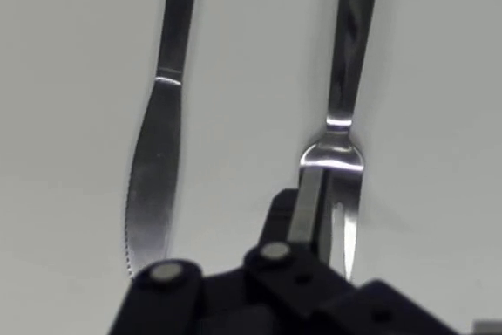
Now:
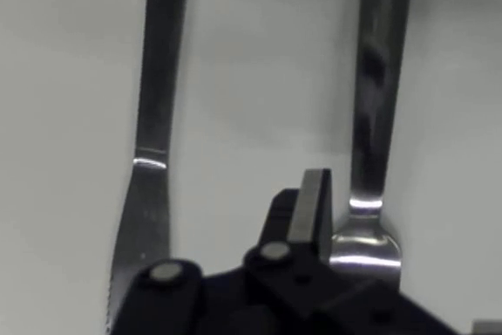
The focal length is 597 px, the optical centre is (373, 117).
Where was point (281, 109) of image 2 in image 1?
[276, 43]
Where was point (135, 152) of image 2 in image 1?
[156, 70]
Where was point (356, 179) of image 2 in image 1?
[332, 104]
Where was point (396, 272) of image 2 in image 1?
[359, 178]
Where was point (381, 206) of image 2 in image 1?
[350, 125]
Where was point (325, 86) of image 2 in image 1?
[311, 27]
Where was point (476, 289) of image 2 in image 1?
[420, 192]
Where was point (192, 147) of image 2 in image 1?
[202, 70]
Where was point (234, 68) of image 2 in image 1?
[240, 8]
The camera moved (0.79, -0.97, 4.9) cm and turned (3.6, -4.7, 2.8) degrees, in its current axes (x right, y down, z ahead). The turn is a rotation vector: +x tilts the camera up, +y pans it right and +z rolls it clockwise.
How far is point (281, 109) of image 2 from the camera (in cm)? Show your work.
Match in image 1: (276, 43)
Lens distortion: small
Without the rotation = (276, 43) rotated by (-3.6, 4.7, -2.8) degrees = (324, 85)
Disparity in x = 324 − 281 = 43 px
Pixels from centre = 324 − 373 = -49 px
Depth = (focal length × move right − pixels from centre × move ahead) / disparity = (597 × 0.79 − (-49) × 4.9) / 43 = (471.63 − (-240.1)) / 43 = 711.73 / 43 = 16.6 cm
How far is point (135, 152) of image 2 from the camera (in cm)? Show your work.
Match in image 1: (156, 70)
Lens distortion: small
Without the rotation = (156, 70) rotated by (-3.6, 4.7, -2.8) degrees = (209, 118)
Disparity in x = 209 − 135 = 74 px
Pixels from centre = 209 − 373 = -164 px
Depth = (focal length × move right − pixels from centre × move ahead) / disparity = (597 × 0.79 − (-164) × 4.9) / 74 = (471.63 − (-803.6)) / 74 = 1275.23 / 74 = 17.2 cm
